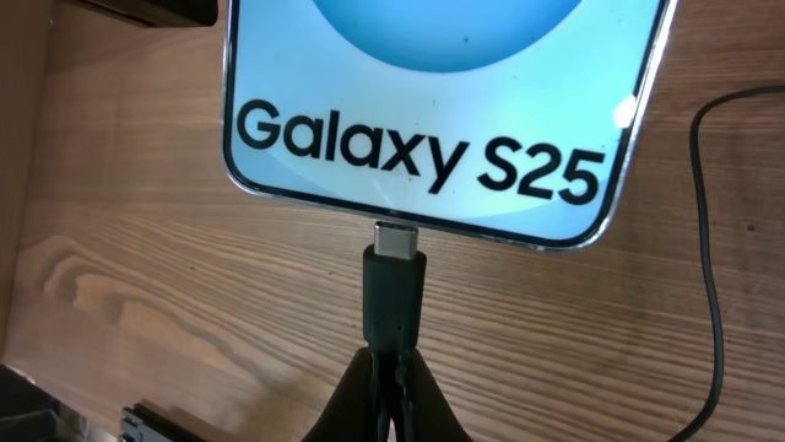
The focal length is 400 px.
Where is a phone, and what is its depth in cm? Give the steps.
Location: (439, 114)
Opposite edges: (223, 124), (640, 124)
Size in pixels = 640 - 223 = 417 px
Real size ≈ 7.6 cm
Distance from the camera = focal length · real size / size in pixels = 400 · 7.6 / 417 = 7.3 cm
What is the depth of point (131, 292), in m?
0.527
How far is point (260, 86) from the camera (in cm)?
7.7
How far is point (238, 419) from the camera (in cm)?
42.2
